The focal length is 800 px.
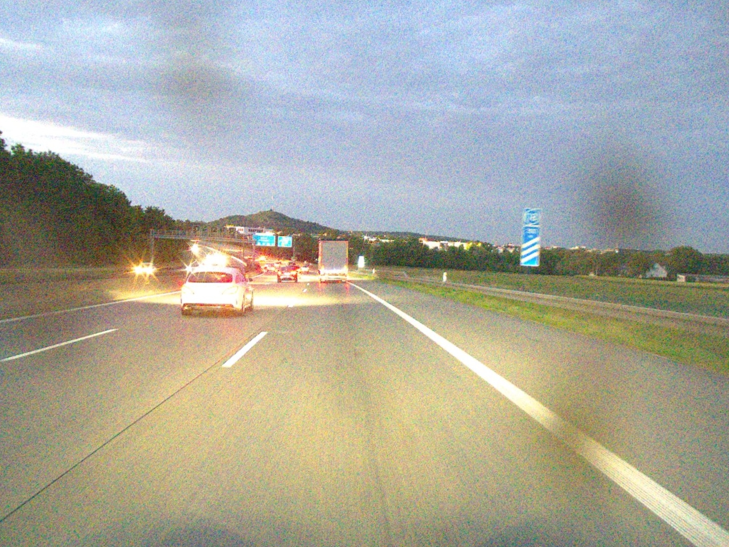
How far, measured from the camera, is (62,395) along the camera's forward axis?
9.41 m

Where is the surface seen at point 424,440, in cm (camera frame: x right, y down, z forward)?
(54, 143, 720)

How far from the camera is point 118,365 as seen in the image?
1231cm

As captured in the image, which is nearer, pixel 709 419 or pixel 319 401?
pixel 709 419

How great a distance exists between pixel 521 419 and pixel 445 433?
108 centimetres

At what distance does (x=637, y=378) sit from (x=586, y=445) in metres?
4.73

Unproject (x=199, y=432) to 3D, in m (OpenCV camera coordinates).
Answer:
(-1.52, 1.40, 7.35)

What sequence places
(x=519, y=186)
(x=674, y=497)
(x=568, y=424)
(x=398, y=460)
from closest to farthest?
(x=674, y=497) → (x=398, y=460) → (x=568, y=424) → (x=519, y=186)

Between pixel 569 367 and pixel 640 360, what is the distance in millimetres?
1903

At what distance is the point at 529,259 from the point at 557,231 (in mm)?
1502

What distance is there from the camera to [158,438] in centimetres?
710

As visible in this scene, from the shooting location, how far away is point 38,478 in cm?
581

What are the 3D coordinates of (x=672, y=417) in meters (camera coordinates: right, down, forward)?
(3.18, 1.42, 8.25)

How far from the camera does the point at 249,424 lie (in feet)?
25.5

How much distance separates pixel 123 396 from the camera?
368 inches

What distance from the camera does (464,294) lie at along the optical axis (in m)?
36.1

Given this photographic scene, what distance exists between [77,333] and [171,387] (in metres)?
8.48

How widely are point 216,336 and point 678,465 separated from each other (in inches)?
485

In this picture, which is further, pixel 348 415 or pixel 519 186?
pixel 519 186

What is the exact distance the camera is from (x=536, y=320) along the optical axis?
23513 mm

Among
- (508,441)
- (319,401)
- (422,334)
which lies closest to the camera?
(508,441)

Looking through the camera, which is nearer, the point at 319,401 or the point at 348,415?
the point at 348,415

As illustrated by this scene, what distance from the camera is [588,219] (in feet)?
102
